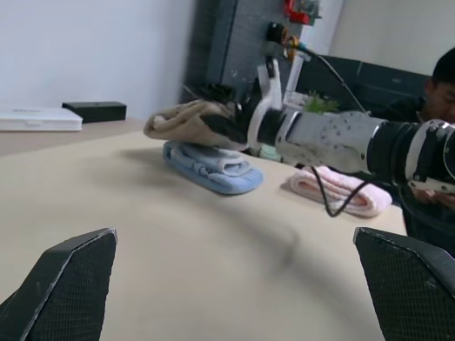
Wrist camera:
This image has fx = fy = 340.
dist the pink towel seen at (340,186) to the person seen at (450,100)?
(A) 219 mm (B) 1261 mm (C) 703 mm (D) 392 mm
C
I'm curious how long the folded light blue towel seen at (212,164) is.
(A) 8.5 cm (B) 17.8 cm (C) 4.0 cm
B
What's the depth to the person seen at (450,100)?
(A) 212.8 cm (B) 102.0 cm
B
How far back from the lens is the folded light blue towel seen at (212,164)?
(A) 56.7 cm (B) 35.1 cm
A
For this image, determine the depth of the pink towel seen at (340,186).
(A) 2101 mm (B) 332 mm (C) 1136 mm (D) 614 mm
D
